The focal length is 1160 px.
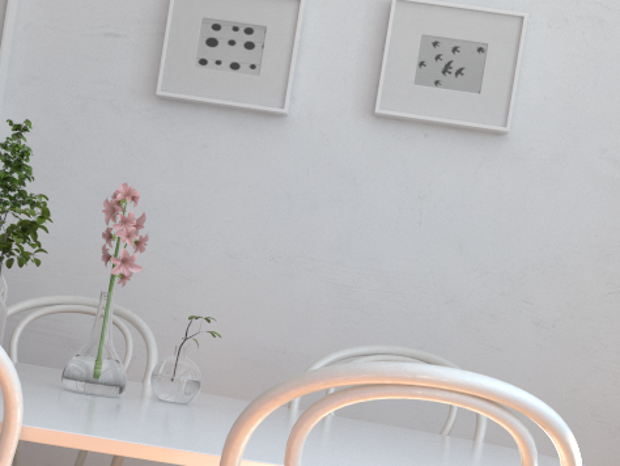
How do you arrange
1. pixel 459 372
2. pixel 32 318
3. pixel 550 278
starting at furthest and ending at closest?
pixel 550 278 > pixel 32 318 > pixel 459 372

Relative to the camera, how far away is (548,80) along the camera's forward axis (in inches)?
108

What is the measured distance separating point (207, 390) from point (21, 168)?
3.36 feet

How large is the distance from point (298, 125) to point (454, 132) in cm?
36

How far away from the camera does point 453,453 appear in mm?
1809

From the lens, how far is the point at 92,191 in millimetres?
2778

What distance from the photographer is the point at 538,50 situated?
2.75 meters

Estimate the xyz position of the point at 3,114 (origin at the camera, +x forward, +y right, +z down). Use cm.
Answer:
(280, -74, -28)

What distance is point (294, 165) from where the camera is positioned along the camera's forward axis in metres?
2.76

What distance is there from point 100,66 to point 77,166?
0.81 ft

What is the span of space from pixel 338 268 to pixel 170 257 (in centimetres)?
40

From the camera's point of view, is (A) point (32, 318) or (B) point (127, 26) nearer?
(A) point (32, 318)

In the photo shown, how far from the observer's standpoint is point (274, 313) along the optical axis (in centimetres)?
273

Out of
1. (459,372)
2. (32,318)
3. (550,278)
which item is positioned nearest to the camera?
(459,372)

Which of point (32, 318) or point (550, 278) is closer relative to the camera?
point (32, 318)

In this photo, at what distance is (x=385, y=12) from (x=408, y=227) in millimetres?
506

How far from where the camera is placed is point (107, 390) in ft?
5.99

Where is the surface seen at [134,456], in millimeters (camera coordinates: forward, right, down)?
(1345, -207, 262)

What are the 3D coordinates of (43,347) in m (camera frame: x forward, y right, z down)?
(2.75, -0.64, 0.27)

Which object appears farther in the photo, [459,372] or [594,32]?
[594,32]

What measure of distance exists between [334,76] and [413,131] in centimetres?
23

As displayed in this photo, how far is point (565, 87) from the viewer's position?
8.99 ft

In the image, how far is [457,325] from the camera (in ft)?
8.88
